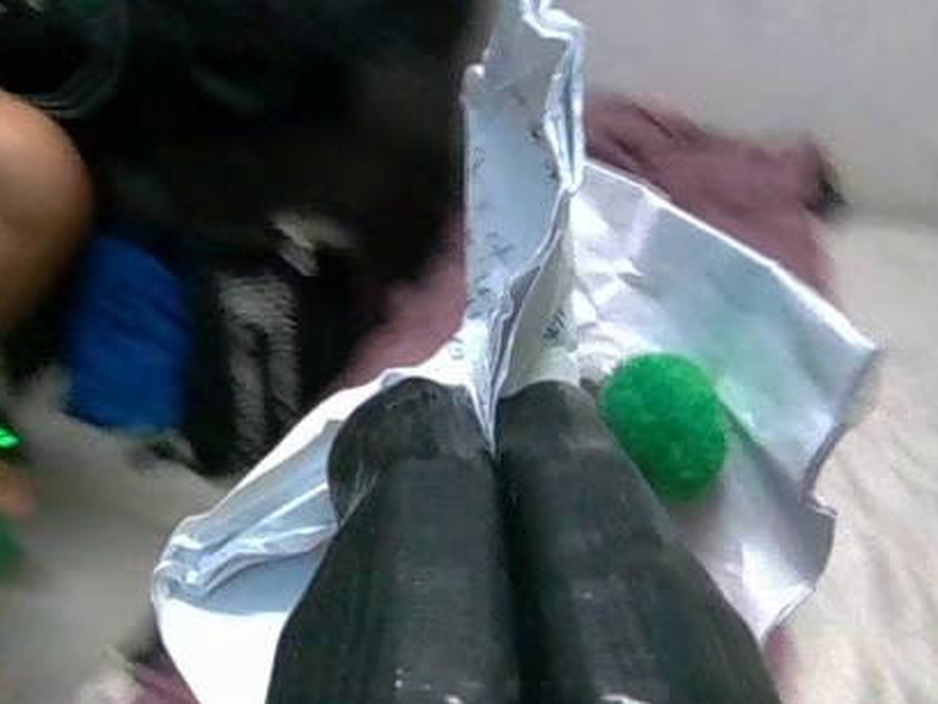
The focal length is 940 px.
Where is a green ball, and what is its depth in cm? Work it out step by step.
Position in the image: (658, 399)
Endpoints: (633, 359), (712, 486)
Span in the image = √((712 − 633)² + (486 − 359)²) = 150 px
Physical span ≈ 1.9 cm
Depth = focal length × physical span ÷ span in the image = 940 × 1.9 ÷ 150 = 11.9 cm
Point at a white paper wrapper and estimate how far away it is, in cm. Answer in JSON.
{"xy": [591, 272], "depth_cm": 12.3}
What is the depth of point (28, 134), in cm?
89.4
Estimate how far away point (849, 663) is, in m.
0.61
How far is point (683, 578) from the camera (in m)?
0.07
